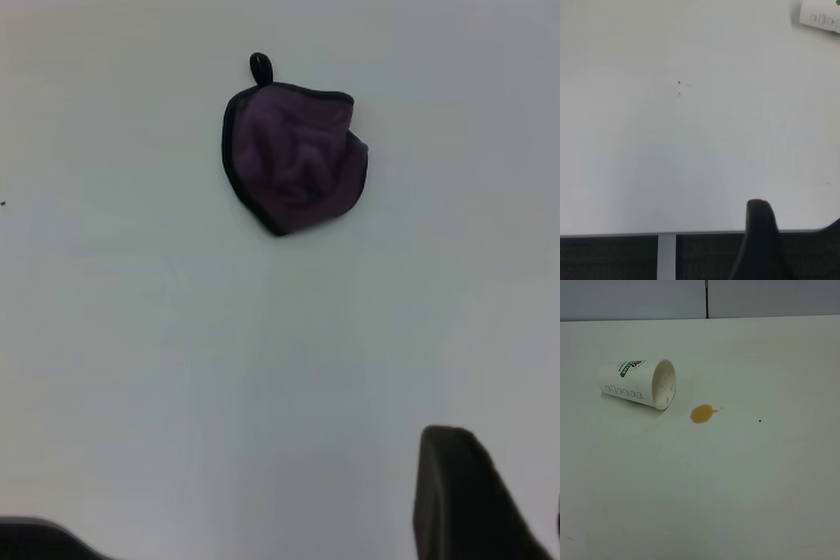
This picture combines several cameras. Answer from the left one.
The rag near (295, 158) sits 59.6 cm from the camera.
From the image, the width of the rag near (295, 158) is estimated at 13.4 cm.
